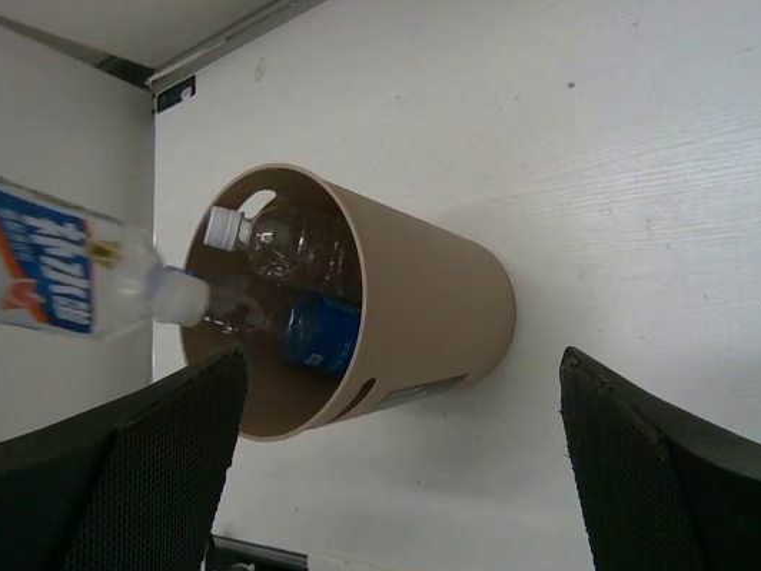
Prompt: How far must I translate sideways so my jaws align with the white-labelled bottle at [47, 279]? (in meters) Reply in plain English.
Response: 0.172 metres to the left or so.

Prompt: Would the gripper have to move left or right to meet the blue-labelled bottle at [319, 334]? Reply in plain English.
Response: My answer: left.

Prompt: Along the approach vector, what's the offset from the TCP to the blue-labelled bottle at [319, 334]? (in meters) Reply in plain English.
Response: 0.182 metres or so.

